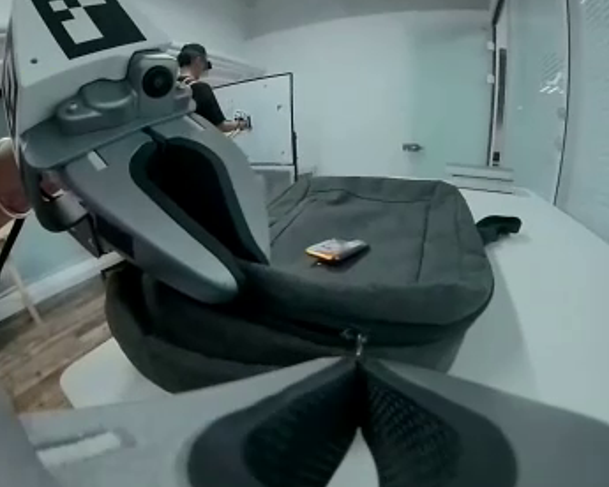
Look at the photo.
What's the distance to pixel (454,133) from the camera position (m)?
2.20

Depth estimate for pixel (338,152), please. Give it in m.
2.97

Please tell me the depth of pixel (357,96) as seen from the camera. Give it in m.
2.64

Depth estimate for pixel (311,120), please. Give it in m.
3.02

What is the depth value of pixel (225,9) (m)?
2.73

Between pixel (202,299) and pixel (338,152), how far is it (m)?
3.08

